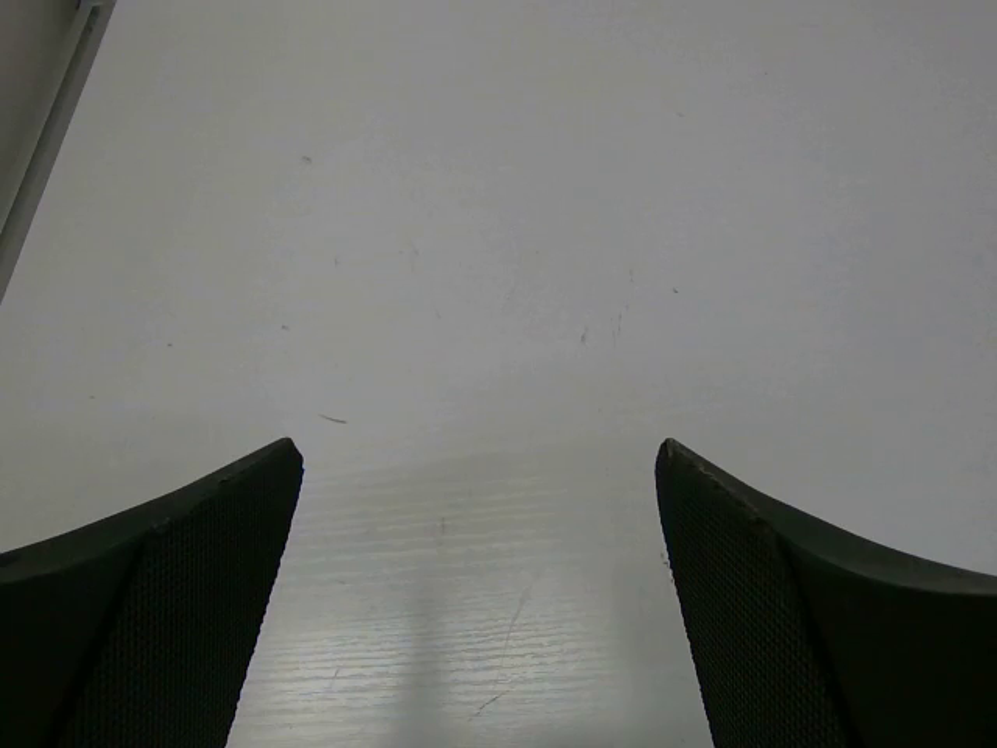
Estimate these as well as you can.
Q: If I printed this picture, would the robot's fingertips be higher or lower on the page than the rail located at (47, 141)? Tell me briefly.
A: The robot's fingertips are lower in the picture.
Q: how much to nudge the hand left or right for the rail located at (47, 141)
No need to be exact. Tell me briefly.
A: Approximately 26 cm to the left.
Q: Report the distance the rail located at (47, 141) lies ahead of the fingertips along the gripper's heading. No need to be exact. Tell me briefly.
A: 25 cm ahead.
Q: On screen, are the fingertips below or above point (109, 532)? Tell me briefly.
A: The fingertips appear above point (109, 532) in the shot.
